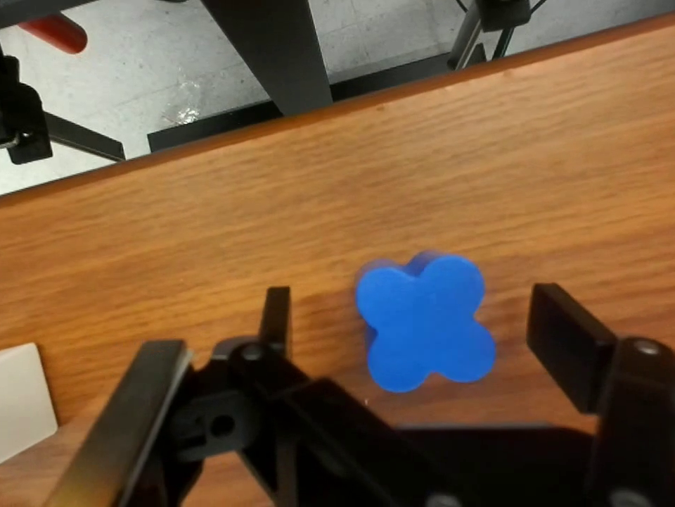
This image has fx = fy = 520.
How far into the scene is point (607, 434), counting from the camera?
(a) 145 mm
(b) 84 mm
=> (b)
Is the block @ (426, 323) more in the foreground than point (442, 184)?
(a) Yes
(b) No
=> (a)
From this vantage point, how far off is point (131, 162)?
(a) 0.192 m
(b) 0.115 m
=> (a)
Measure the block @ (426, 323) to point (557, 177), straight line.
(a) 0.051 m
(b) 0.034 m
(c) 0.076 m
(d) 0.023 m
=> (c)
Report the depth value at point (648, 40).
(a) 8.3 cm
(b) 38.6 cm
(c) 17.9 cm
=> (c)
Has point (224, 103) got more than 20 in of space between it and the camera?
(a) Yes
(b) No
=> (a)
